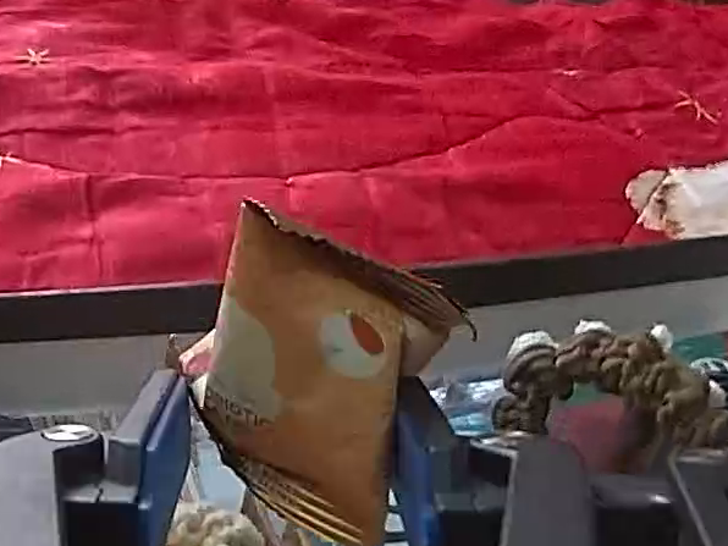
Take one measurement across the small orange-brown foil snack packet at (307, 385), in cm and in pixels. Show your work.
True size: about 4.3 cm
Edges: (262, 500), (359, 254)
Apparent size = sqrt((359 - 262)^2 + (500 - 254)^2) = 264 px
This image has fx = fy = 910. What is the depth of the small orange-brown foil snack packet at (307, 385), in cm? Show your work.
Distance from the camera = focal length * true size / apparent size = 910 * 4.3 / 264 = 14.8 cm
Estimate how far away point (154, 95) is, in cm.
40.9
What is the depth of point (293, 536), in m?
0.202
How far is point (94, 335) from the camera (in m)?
0.229
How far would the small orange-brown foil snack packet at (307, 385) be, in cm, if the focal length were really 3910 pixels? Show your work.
Distance from the camera = focal length * true size / apparent size = 3910 * 4.3 / 264 = 63.7 cm
